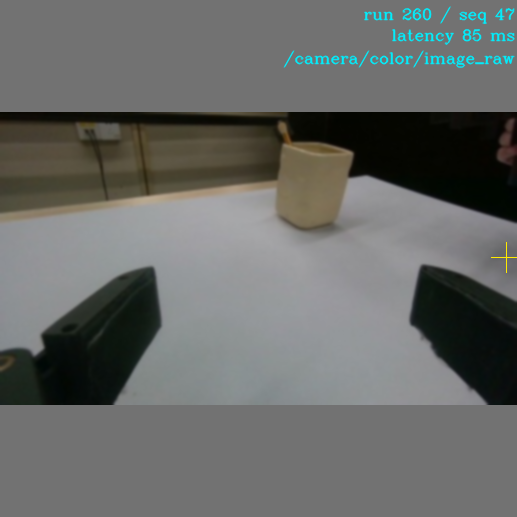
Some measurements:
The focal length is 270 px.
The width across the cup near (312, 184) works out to 10.0 centimeters.
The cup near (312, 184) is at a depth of 35.7 centimeters.
